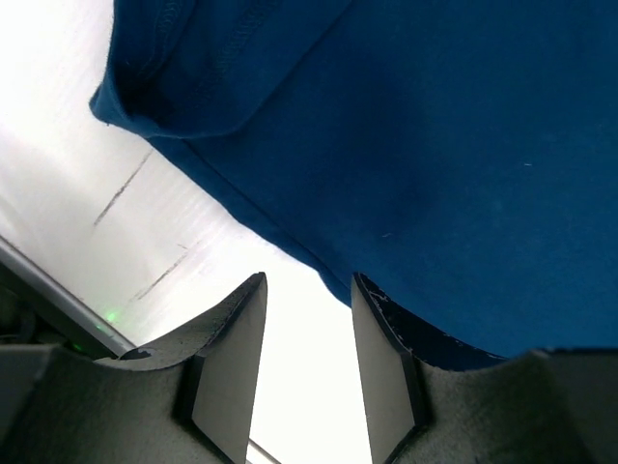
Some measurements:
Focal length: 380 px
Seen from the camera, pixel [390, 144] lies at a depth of 15 centimeters.
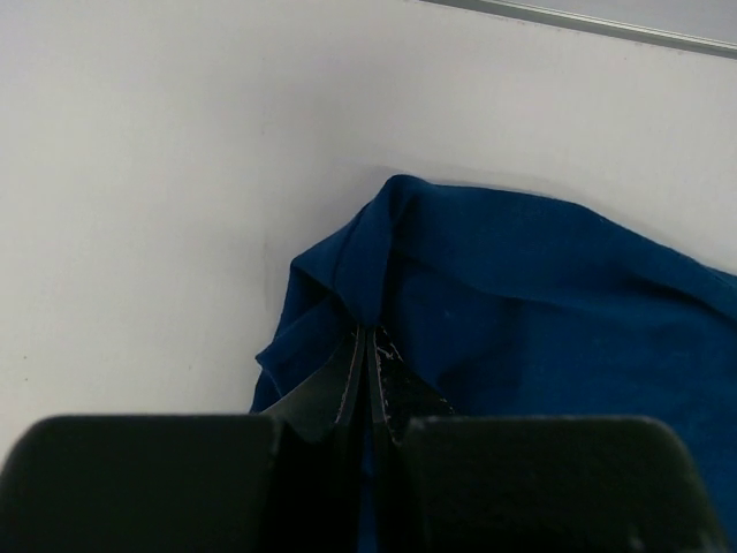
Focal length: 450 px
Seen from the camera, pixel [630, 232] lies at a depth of 15 centimeters.
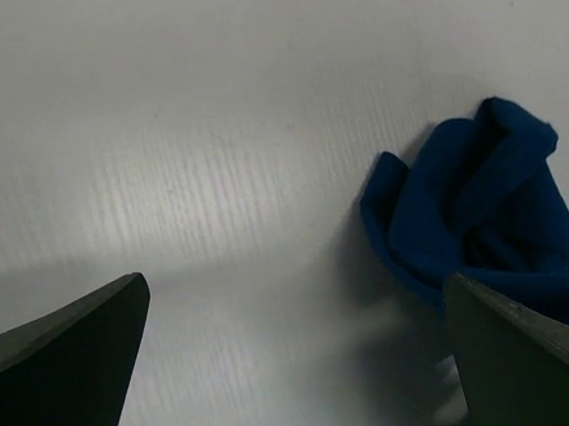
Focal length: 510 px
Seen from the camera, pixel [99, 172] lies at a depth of 22 centimeters.
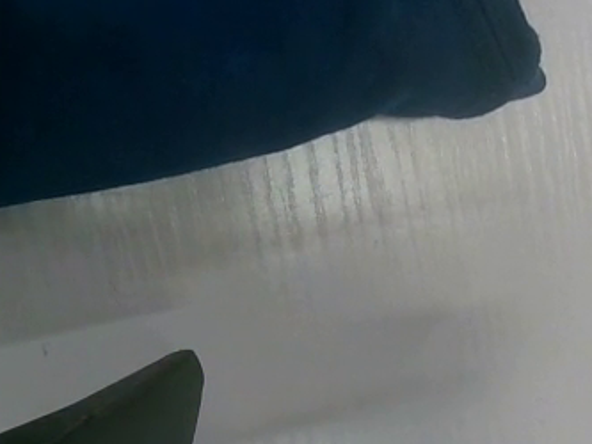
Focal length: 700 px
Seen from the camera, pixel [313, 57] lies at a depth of 14 centimeters.
